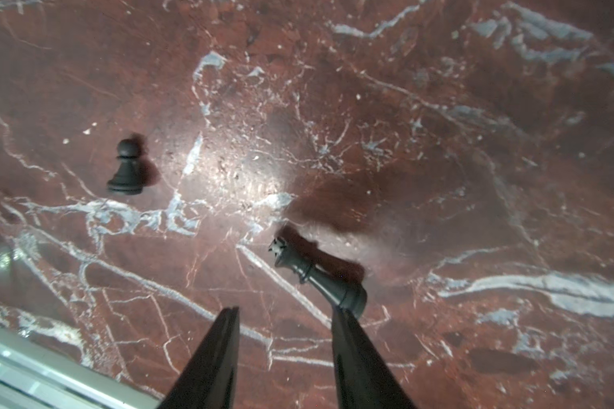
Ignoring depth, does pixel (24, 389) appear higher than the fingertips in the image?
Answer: No.
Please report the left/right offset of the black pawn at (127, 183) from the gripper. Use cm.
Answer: Probably 7.4 cm to the left.
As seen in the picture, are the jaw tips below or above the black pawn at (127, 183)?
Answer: In the picture, the jaw tips are below the black pawn at (127, 183).
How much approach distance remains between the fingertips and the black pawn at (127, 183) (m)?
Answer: Looks like 0.047 m.
